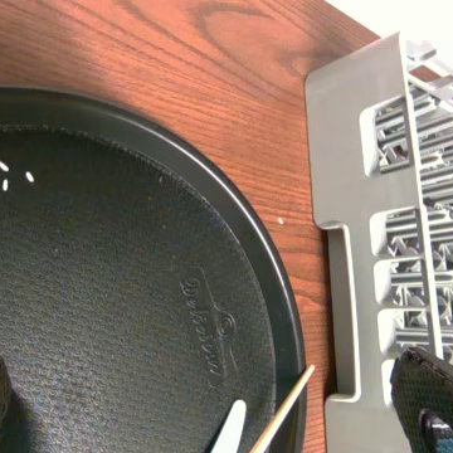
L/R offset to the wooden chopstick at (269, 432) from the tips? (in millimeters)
Right: 50 mm
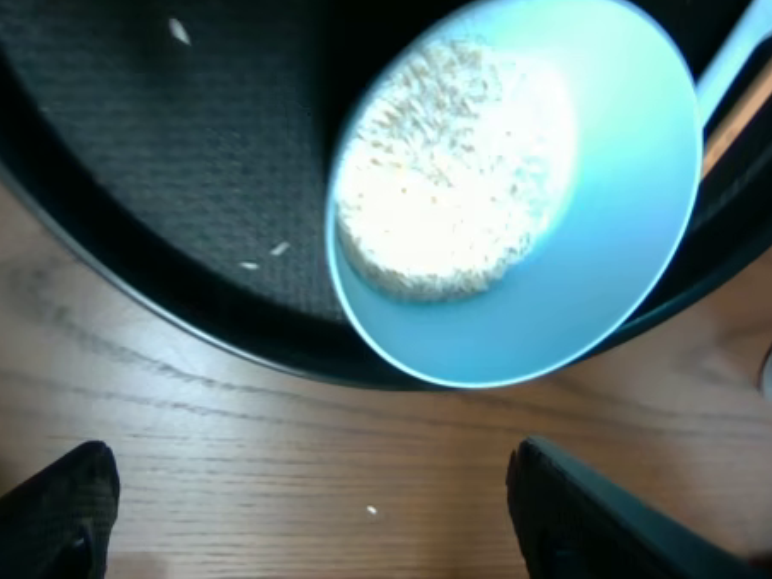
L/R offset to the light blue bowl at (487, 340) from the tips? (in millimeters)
Right: 64 mm
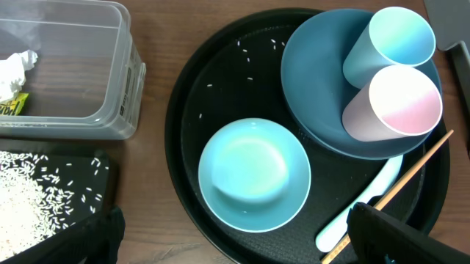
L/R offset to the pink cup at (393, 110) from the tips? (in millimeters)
Right: 174 mm
